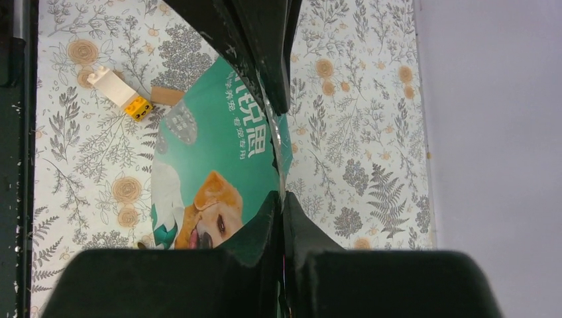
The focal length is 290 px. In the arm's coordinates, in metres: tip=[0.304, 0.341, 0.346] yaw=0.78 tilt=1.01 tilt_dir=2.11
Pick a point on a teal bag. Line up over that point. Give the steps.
Teal bag: at (215, 177)
Where the gripper would land: (212, 191)
Gap right in the image ≈ -0.026 m
Gap up in the image ≈ 0.013 m
Image right, in the arm's axes = (cos(yaw), sin(yaw)) = (cos(0.78), sin(0.78)) = (0.711, 0.703)
Image up, in the arm's axes = (-sin(yaw), cos(yaw)) = (-0.703, 0.711)
Move = gap right * image right + gap up * image up = -0.026 * (0.711, 0.703) + 0.013 * (-0.703, 0.711) = (-0.028, -0.009) m
New position = tip + move = (0.304, 0.341) + (-0.028, -0.009) = (0.276, 0.332) m
Length of the move = sqrt((-0.028)^2 + (-0.009)^2) = 0.029 m
Lined up before the move (within 0.02 m)? 0.029 >= 0.02, so no
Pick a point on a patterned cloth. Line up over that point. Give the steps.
Patterned cloth: at (358, 177)
Where the gripper would land: (212, 191)
Gap right in the image ≈ 0.281 m
Gap up in the image ≈ 0.026 m
Image right, in the arm's axes = (cos(yaw), sin(yaw)) = (cos(0.78), sin(0.78)) = (0.711, 0.703)
Image up, in the arm's axes = (-sin(yaw), cos(yaw)) = (-0.703, 0.711)
Move = gap right * image right + gap up * image up = 0.281 * (0.711, 0.703) + 0.026 * (-0.703, 0.711) = (0.182, 0.216) m
New position = tip + move = (0.304, 0.341) + (0.182, 0.216) = (0.486, 0.557) m
Length of the move = sqrt(0.182^2 + 0.216^2) = 0.282 m
Lined up before the move (within 0.02 m)? 0.282 >= 0.02, so no
